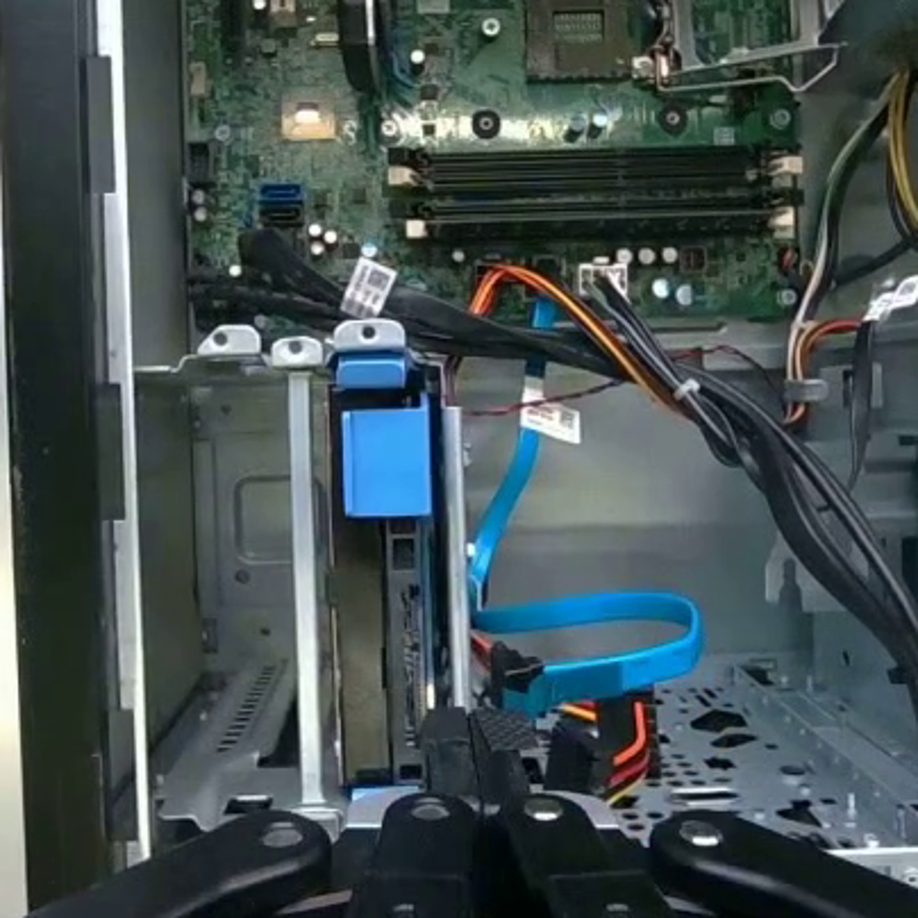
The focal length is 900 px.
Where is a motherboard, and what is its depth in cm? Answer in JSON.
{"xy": [471, 57], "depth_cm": 36.0}
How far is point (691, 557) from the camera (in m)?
0.379
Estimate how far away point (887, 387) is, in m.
0.296
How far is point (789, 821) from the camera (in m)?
0.250
